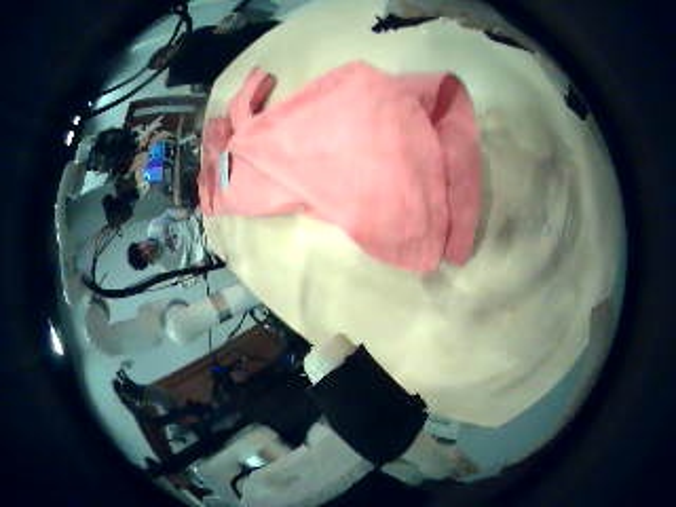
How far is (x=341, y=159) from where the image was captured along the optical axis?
0.145 m

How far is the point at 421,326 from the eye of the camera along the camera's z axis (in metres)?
0.173

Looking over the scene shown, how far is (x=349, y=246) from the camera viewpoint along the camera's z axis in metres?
0.205

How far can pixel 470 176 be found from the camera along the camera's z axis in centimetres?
9.2

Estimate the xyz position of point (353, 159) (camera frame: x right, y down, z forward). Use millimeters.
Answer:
(20, -85, 137)

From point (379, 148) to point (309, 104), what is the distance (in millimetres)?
112

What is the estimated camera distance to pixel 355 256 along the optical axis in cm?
20.4

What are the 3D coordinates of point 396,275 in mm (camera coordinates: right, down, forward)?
(74, 31, 178)

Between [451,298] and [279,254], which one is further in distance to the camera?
[279,254]

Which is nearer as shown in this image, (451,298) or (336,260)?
(451,298)

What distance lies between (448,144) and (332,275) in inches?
8.24

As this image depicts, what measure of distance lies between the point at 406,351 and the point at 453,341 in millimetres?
70

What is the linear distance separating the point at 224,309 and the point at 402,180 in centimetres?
52.6

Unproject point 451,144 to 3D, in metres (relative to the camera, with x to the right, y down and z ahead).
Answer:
(0.094, -0.083, 0.093)

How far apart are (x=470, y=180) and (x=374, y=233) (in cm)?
9.1

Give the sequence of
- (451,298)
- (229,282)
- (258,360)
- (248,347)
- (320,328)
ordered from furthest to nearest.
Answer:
(229,282), (248,347), (258,360), (320,328), (451,298)

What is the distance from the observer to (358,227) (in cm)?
14.1

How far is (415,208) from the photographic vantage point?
0.114 m

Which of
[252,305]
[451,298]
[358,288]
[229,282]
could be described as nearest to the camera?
[451,298]

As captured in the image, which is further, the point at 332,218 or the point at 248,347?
the point at 248,347

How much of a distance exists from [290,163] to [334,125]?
6.8 cm

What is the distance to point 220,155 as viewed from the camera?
0.300 metres

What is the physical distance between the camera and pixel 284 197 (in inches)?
8.28
